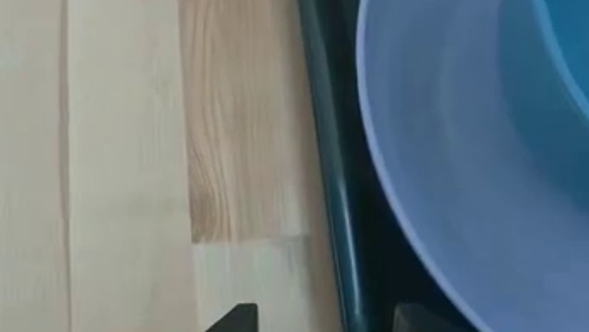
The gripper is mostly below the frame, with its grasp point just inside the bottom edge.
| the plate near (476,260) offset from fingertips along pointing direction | 8.3 cm |
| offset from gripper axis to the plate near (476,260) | right 6.1 cm / down 2.3 cm |
